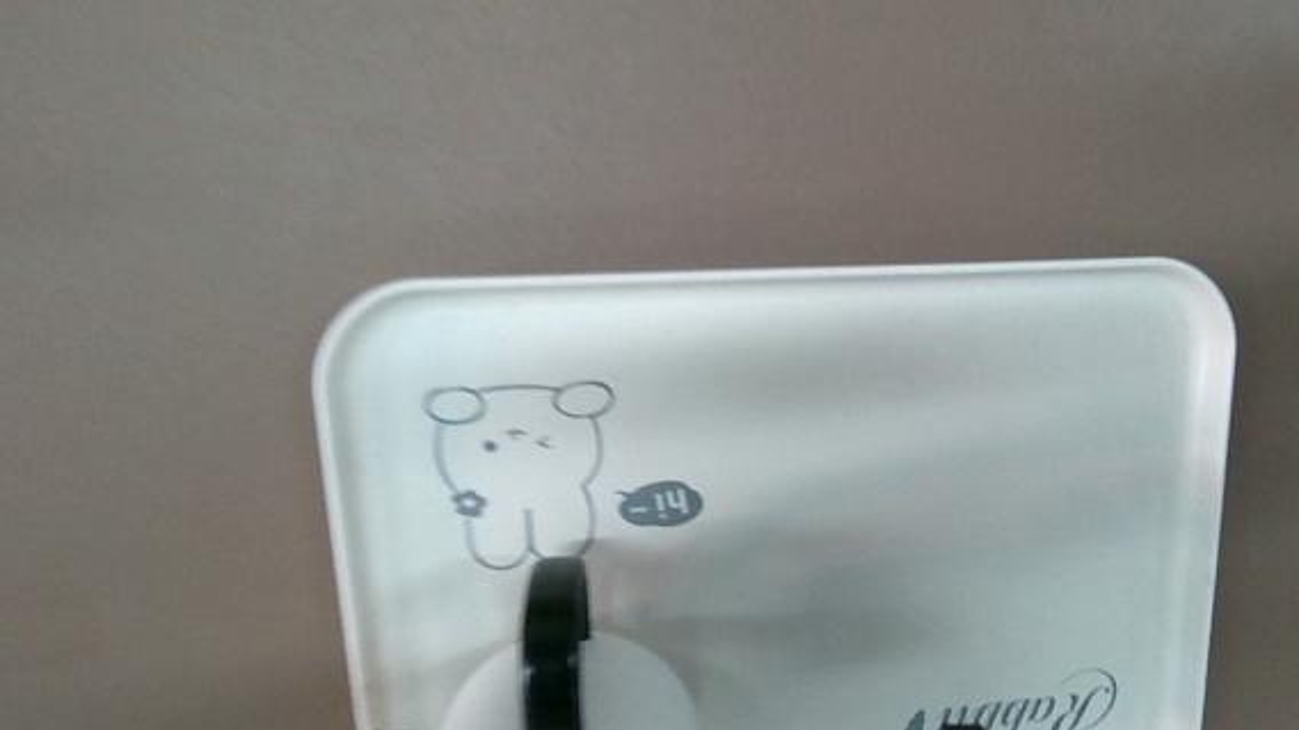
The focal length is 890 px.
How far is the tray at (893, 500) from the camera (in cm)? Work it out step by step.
Actual size ≈ 31.7 cm
Opposite edges: (340, 584), (1215, 559)
Size in pixels = √((1215 - 340)² + (584 - 559)²) = 875 px
Distance = focal length × actual size / size in pixels = 890 × 31.7 / 875 = 32.2 cm
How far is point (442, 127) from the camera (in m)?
0.27
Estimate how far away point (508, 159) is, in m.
0.28
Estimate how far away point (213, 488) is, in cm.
28.4
